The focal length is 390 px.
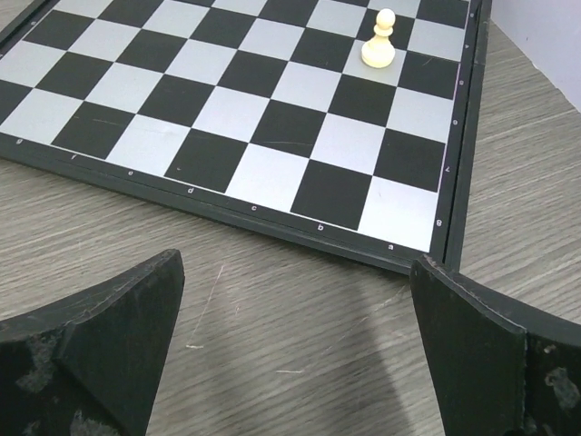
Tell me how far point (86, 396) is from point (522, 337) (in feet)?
0.298

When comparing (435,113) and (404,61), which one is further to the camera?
(404,61)

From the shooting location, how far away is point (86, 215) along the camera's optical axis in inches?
8.86

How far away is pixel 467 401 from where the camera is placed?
0.319 ft

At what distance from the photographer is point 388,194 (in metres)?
0.206

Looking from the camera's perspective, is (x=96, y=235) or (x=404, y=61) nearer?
(x=96, y=235)

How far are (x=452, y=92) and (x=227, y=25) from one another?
159 mm

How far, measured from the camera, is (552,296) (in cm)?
19.9

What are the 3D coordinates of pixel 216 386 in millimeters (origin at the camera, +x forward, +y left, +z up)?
(180, 34, -77)

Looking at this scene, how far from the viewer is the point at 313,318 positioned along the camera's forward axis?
0.195 m

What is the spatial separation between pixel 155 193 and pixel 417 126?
152mm

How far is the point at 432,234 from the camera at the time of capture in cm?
19.4

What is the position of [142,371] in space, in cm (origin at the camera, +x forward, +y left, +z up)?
(11.5, 4.3, -4.5)

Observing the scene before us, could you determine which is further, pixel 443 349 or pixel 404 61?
pixel 404 61

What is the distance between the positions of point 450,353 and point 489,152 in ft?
0.589

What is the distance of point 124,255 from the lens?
0.213 m

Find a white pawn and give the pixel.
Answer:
[379,40]

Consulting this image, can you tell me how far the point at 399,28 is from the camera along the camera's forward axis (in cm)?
27.3
